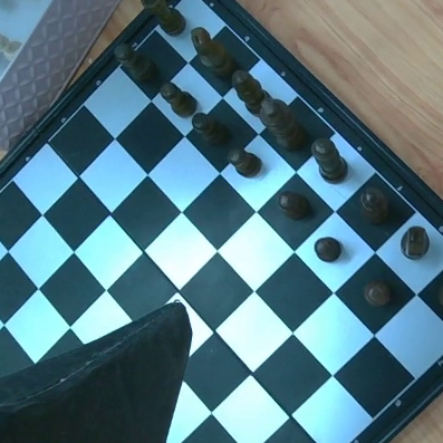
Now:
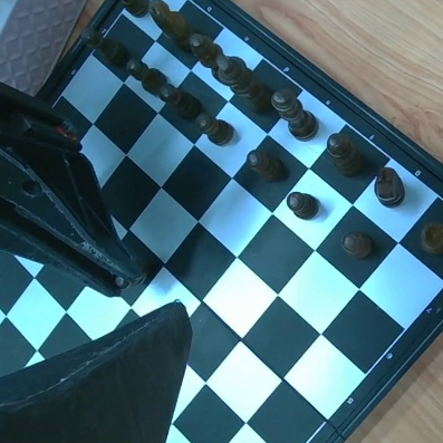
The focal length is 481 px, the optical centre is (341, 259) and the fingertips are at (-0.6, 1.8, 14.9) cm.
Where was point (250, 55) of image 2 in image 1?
[286, 91]
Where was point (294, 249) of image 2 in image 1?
[313, 289]
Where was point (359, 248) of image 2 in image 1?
[381, 299]
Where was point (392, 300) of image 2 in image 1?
[405, 349]
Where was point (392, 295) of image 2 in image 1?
[406, 344]
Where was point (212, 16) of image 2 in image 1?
[249, 46]
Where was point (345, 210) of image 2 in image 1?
[367, 257]
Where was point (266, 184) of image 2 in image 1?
[290, 222]
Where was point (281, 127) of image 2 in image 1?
[311, 168]
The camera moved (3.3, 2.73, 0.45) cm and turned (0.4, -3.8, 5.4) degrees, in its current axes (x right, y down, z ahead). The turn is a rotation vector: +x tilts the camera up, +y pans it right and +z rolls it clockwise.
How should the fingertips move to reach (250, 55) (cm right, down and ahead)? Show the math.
Match in image 1: (286, 91)
Lens distortion: small
Without the rotation = (286, 91) rotated by (-0.4, 3.8, -5.4) degrees = (303, 100)
Shift in x = 303 − 250 = 53 px
Pixels from centre = 303 − 341 = -38 px
Depth = (focal length × move right − pixels from centre × move ahead) / shift = (481 × 3.3 − (-38) × 0.45) / 53 = (1587.3 − (-17.1)) / 53 = 1604.4 / 53 = 30.3 cm
Right of the camera = (x − centre x) × depth / focal length = (250 − 341) × 30.3 / 481 = -5.7 cm
Down from the camera = (y − centre y) × depth / focal length = (55 − 259) × 30.3 / 481 = -12.9 cm
From the fingertips = (right, down, depth) − fingertips = (-5.7, -12.9, 30.3) − (-0.6, 1.8, 14.9) = (-5.1, -14.7, 15.4) cm
If I closed now, would that point be between the fingertips? no
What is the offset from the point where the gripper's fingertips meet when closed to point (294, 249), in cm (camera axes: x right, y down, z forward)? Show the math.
Match in image 1: (313, 289)
Lens distortion: small
Without the rotation = (313, 289) rotated by (-0.4, 3.8, -5.4) degrees = (348, 293)
Shift in x = 348 − 294 = 54 px
Pixels from centre = 348 − 341 = 7 px
Depth = (focal length × move right − pixels from centre × move ahead) / shift = (481 × 3.3 − 7 × 0.45) / 54 = (1587.3 − 3.15) / 54 = 1584.15 / 54 = 29.3 cm
Right of the camera = (x − centre x) × depth / focal length = (294 − 341) × 29.3 / 481 = -2.9 cm
Down from the camera = (y − centre y) × depth / focal length = (249 − 259) × 29.3 / 481 = -0.6 cm
From the fingertips = (right, down, depth) − fingertips = (-2.9, -0.6, 29.3) − (-0.6, 1.8, 14.9) = (-2.3, -2.4, 14.4) cm
If I closed now, would that point be between the fingertips? no
